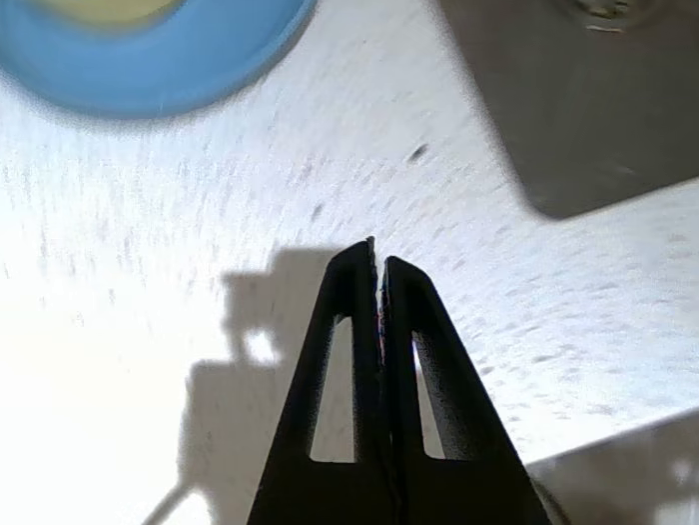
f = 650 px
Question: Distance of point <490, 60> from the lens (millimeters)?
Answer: Looks like 614 mm.

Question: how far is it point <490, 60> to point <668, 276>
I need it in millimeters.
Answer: Roughly 358 mm in a straight line.

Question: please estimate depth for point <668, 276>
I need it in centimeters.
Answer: Maybe 31.1 cm.

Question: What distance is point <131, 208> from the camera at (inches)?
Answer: Depth: 12.7 in.

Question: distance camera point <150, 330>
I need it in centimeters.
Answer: I'd estimate 30.3 cm.

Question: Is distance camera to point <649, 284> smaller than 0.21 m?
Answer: No.

